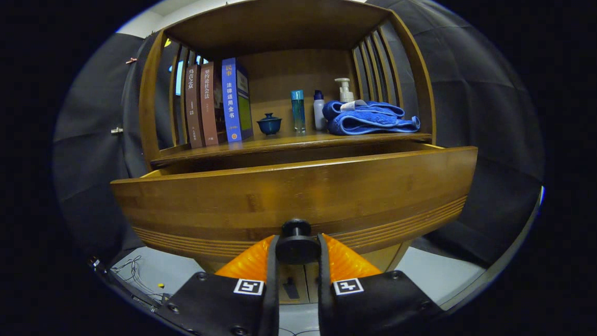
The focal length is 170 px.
From the viewpoint, the counter @ column 286, row 143 is farther than the wooden drawer @ column 296, row 195 by approximately 4.2 inches.
From the dark round knob @ column 297, row 243 to the wooden drawer @ column 296, row 195 it is 1.8 inches.
The dark round knob @ column 297, row 243 has a depth from the camera of 4.4 inches.
Comparing the point at column 224, row 95 with the point at column 357, row 46, the nearer to the camera is the point at column 224, row 95.
Straight-line distance, the point at column 211, row 92 to the counter @ column 286, row 143: 11.6 inches.
In camera coordinates, the point at column 366, row 177 has a depth of 5.4 inches.
The photo places the point at column 172, row 153 at a depth of 11.6 inches.
The point at column 314, row 72 lies at a distance from the point at column 172, row 153 of about 20.9 inches.
